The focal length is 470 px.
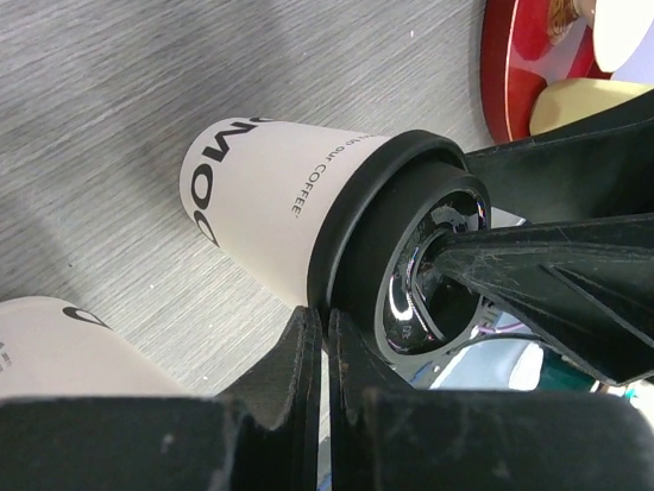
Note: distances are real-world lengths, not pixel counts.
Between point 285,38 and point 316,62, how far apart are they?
0.03 meters

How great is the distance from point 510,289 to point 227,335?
0.18 m

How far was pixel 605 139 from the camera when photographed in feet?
0.54

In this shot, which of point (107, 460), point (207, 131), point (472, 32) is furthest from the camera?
point (472, 32)

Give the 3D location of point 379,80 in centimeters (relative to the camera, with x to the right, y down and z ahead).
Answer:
(3.3, -10.3, 29.3)

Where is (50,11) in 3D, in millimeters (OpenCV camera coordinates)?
(-94, -80, 160)

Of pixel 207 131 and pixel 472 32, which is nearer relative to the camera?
pixel 207 131

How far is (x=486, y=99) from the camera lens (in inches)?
15.15

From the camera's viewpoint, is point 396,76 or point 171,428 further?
point 396,76

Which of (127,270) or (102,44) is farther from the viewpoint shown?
(127,270)

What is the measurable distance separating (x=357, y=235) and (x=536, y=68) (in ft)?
1.31

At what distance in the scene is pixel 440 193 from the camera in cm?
14.3

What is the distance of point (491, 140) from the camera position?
0.43m

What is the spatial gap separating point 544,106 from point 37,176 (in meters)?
0.43

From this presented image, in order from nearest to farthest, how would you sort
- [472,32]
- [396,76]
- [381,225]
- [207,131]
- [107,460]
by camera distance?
[107,460], [381,225], [207,131], [396,76], [472,32]

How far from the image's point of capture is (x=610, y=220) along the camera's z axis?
138mm

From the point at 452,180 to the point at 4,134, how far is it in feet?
0.50

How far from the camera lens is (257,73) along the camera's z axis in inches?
8.96

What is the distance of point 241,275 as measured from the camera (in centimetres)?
27.0

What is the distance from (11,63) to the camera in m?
0.16

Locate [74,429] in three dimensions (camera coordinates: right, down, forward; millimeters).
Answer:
(-18, 13, 32)

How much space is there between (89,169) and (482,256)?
15.4 cm

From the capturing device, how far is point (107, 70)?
17.9 cm
